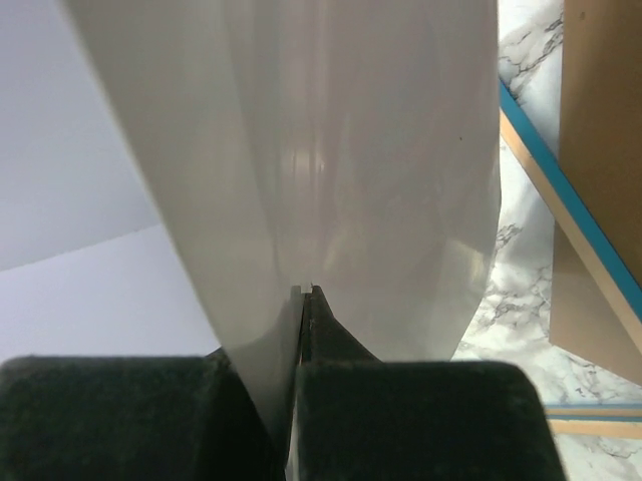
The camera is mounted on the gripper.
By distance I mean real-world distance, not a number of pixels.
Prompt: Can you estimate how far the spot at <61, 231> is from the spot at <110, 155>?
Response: Estimated: 25.1 cm.

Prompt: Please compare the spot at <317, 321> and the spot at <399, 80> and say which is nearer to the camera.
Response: The spot at <317, 321> is closer to the camera.

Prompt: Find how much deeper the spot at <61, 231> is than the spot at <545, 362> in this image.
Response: The spot at <61, 231> sits 33.7 cm further back.

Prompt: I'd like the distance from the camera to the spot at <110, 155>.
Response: It's 60.6 cm away.

